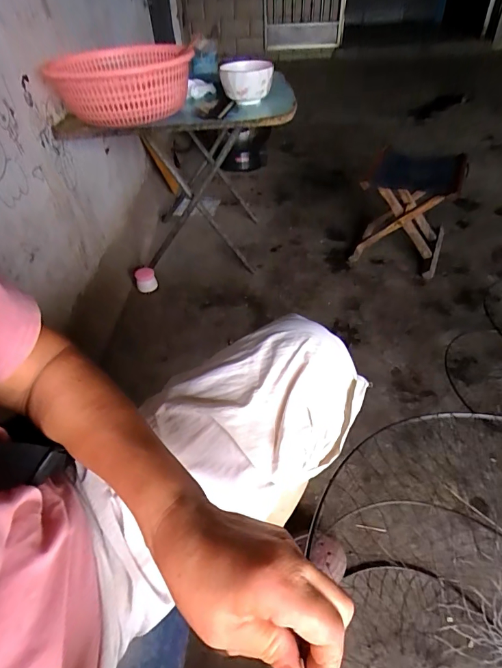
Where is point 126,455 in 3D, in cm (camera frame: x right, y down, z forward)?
(-9.1, 8.8, 27.9)

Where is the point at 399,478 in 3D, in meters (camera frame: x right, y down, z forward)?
(0.288, 0.282, 0.749)

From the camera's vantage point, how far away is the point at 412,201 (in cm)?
119.5

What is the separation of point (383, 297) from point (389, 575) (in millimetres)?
735

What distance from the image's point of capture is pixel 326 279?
1.205m

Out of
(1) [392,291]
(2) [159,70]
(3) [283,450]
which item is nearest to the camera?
(3) [283,450]

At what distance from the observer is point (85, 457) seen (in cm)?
30.9

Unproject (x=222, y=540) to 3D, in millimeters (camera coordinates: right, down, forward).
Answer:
(-17, 124, 230)

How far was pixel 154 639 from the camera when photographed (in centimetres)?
44.5

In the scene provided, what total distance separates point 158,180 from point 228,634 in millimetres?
1718

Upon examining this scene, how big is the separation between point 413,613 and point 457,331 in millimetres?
667

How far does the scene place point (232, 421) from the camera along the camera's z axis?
375mm

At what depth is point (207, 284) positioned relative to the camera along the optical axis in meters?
1.231

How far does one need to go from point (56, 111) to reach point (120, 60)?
202mm

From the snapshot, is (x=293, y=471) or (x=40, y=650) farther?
(x=293, y=471)

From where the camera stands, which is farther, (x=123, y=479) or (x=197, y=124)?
(x=197, y=124)

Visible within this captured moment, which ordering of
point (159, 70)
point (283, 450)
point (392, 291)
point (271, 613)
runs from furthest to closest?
1. point (392, 291)
2. point (159, 70)
3. point (283, 450)
4. point (271, 613)

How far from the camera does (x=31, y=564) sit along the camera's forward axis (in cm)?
26.8

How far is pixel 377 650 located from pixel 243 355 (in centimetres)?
49.7

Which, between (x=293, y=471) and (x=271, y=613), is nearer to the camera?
(x=271, y=613)

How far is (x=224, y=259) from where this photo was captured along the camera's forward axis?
1.256 metres

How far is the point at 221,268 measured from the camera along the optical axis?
1268mm

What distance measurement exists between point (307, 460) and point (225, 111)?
92.5 cm
